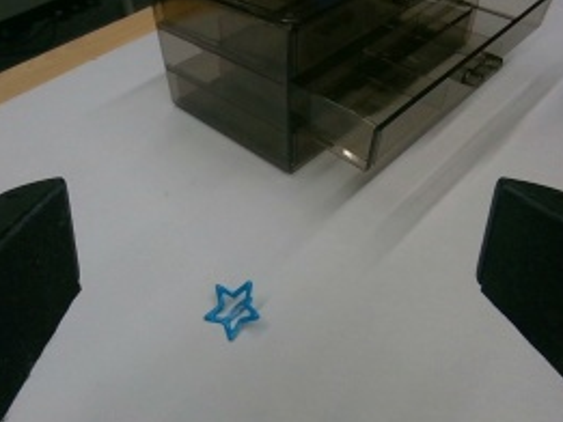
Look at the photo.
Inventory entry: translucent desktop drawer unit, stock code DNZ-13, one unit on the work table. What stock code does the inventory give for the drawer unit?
The inventory gives the stock code DNZ-13 for the drawer unit.
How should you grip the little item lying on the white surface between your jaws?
Close your jaws gently on its outer edges, since it is thin and flat and could slip or bend.
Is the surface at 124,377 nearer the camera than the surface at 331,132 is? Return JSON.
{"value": true}
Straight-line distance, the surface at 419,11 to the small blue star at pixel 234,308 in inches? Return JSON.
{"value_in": 10.0}
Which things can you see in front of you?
A blue star-shaped clip, a dark translucent drawer unit, a white surface
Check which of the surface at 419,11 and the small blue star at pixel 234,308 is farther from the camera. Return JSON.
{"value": "surface at 419,11"}
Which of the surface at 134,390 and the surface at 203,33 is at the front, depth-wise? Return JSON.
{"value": "surface at 134,390"}
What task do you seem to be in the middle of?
Probably putting a small item in a drawer
